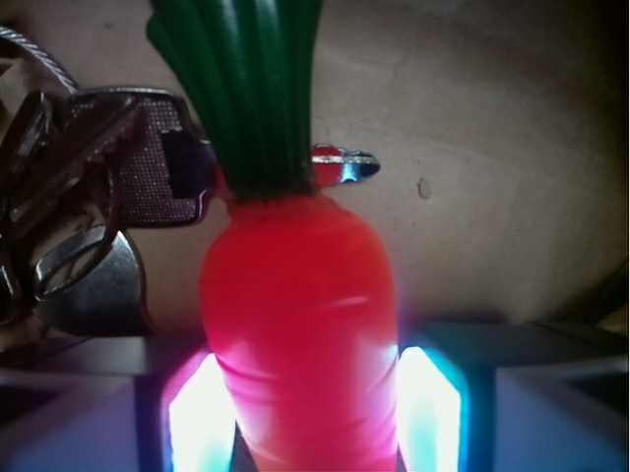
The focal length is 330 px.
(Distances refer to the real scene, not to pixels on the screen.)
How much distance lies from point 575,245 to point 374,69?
55 mm

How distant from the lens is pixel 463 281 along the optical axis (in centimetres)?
6.2

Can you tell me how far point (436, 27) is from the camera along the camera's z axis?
0.161 feet

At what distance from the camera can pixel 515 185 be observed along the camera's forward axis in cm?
5.8

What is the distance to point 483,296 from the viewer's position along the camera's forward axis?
2.50 inches

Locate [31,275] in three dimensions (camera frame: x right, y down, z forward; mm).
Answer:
(-46, 6, 52)

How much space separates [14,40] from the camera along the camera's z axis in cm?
4.2

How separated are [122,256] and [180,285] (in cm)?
1.1

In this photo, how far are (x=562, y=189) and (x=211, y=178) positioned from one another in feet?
0.215

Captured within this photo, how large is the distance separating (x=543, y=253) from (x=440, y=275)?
2.2 cm

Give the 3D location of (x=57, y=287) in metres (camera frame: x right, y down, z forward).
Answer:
(-0.042, 0.008, 0.053)

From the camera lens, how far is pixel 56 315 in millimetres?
55

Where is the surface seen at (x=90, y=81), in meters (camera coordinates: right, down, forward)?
(-0.031, -0.024, 0.045)

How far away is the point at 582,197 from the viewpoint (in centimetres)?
6.0

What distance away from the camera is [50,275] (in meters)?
0.053

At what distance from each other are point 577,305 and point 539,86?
0.048m

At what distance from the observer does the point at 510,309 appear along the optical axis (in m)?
0.065

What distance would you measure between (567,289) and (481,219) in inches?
1.10
